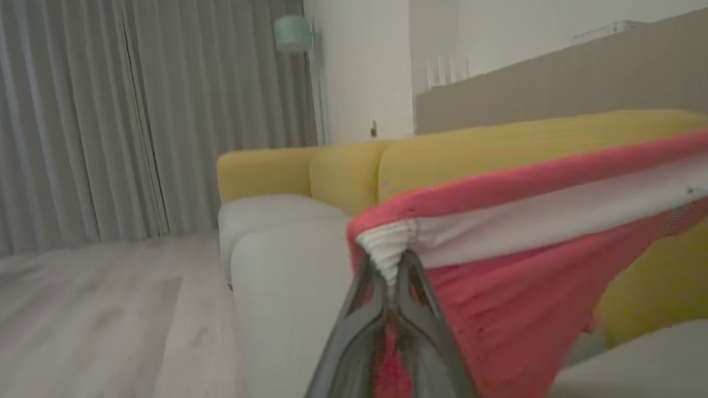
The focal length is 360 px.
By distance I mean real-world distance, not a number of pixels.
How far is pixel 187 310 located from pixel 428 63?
1593mm

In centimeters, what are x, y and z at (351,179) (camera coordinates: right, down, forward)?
(-1.1, -9.6, 184.6)

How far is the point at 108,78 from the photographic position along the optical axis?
10.051ft

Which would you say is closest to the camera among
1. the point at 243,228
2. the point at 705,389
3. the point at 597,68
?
the point at 705,389

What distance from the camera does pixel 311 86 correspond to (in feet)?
11.92

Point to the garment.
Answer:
[566,208]

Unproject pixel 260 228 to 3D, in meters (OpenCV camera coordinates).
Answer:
(-0.352, 0.116, 1.405)

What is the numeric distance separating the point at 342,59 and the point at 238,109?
3.860ft

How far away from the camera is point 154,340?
1.31 meters

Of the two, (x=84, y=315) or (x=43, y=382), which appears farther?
(x=84, y=315)

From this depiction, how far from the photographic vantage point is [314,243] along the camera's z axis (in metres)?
1.05

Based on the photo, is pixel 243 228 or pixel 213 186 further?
pixel 213 186

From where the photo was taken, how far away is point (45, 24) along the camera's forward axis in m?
2.90

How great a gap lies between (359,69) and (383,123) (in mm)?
497

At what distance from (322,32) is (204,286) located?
2.25 m

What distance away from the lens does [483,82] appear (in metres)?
1.37

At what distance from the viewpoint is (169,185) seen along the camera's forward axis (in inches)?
127.70

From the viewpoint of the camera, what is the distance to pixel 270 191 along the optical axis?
263.4 centimetres
